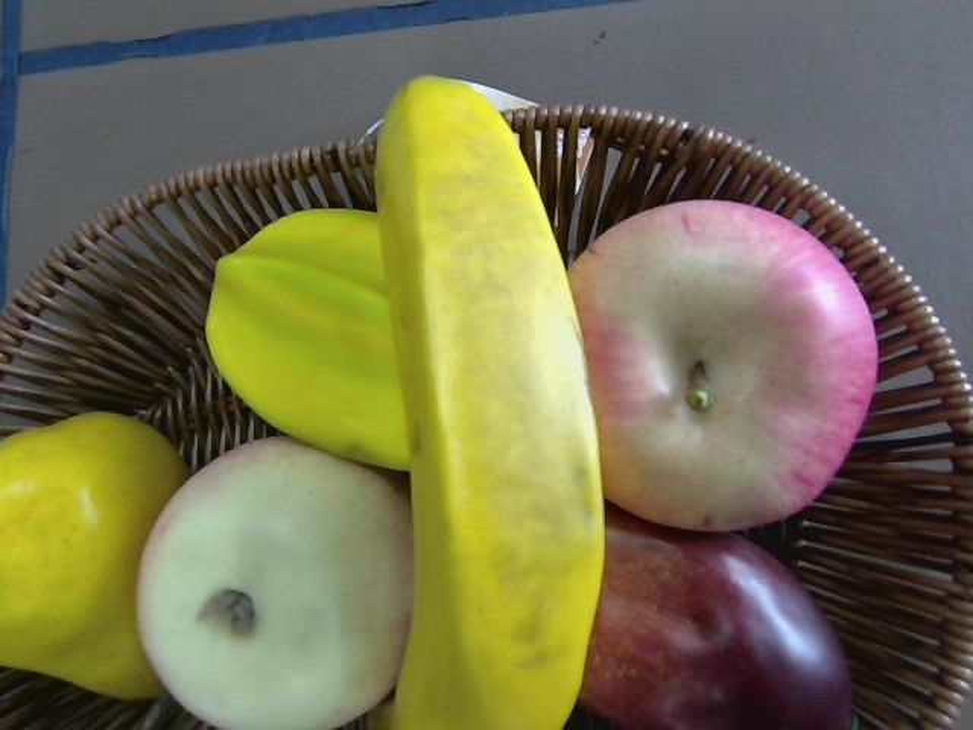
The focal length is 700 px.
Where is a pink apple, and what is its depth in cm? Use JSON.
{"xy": [727, 330], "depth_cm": 15.6}
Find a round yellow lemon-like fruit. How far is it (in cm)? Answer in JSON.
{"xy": [88, 479], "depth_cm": 18.9}
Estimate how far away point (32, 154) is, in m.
0.284
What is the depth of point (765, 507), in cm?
15.8
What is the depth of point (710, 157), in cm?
20.0
